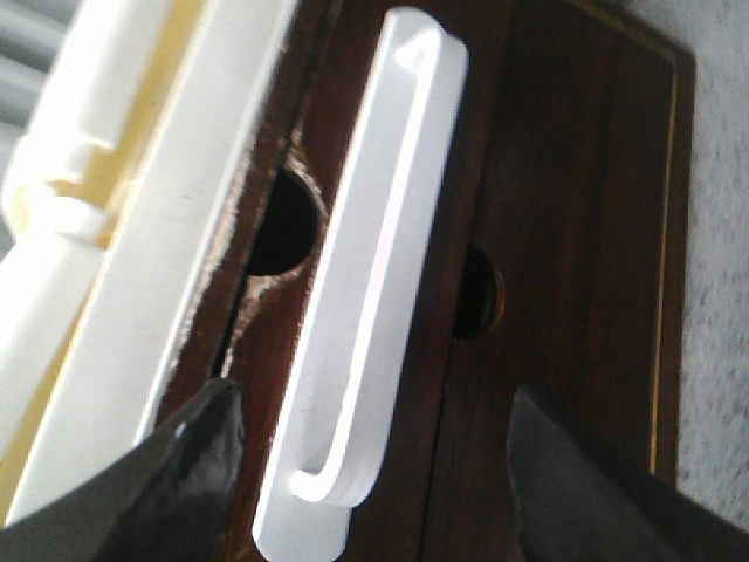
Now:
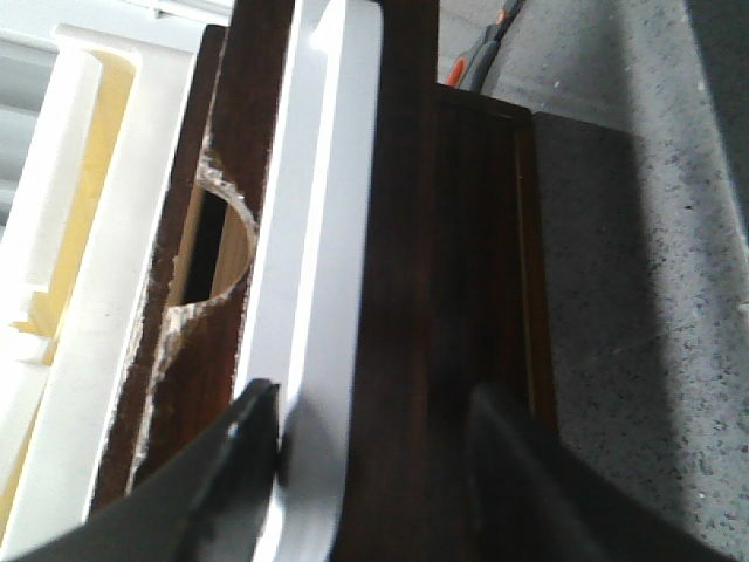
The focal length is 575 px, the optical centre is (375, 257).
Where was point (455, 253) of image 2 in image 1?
[596, 204]
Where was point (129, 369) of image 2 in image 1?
[212, 273]
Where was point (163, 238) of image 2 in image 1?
[267, 109]
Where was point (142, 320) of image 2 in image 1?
[234, 213]
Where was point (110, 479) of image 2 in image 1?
[175, 414]
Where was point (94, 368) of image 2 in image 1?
[163, 263]
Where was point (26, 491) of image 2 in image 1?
[59, 411]
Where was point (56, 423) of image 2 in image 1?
[108, 327]
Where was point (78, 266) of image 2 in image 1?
[152, 123]
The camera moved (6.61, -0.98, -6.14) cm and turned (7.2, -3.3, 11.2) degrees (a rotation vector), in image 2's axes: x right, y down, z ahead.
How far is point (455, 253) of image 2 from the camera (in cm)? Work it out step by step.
Same point in image 1: (596, 204)
Lens distortion: small
Without the rotation = (596, 204) rotated by (-7.2, 3.3, -11.2) degrees = (625, 230)
Disparity in x = 625 - 455 = 170 px
Pixels from centre = 625 - 375 = 250 px
Depth = (focal length × move right - pixels from centre × move ahead) / disparity = (575 × 6.61 - 250 × (-6.14)) / 170 = (3800.75 - (-1535)) / 170 = 5335.75 / 170 = 31.4 cm
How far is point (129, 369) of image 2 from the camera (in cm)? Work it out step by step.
Same point in image 1: (212, 273)
Lens distortion: small
Without the rotation = (212, 273) rotated by (-7.2, 3.3, -11.2) degrees = (258, 373)
Disparity in x = 258 - 129 = 129 px
Pixels from centre = 258 - 375 = -117 px
Depth = (focal length × move right - pixels from centre × move ahead) / disparity = (575 × 6.61 - (-117) × (-6.14)) / 129 = (3800.75 - 718.38) / 129 = 3082.37 / 129 = 23.9 cm
